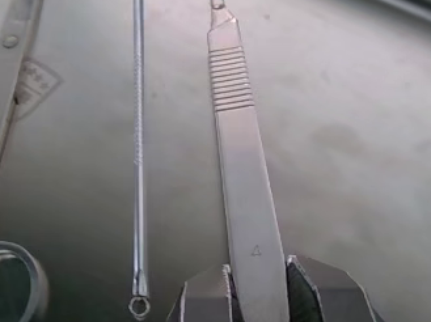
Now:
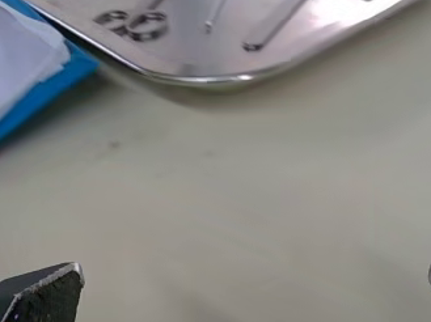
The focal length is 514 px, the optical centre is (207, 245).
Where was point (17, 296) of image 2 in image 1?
on the gripper
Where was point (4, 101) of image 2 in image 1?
out of view
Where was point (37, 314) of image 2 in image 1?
on the gripper
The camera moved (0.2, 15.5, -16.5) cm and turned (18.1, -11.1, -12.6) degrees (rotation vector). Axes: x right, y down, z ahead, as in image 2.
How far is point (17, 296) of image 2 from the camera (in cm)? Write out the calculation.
Match in image 1: it moves with the camera, so can't triangulate
Depth by eye ≈ 7.2 cm
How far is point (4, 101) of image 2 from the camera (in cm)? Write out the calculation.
Match in image 1: out of view, so can't triangulate
Depth by eye ≈ 22.1 cm
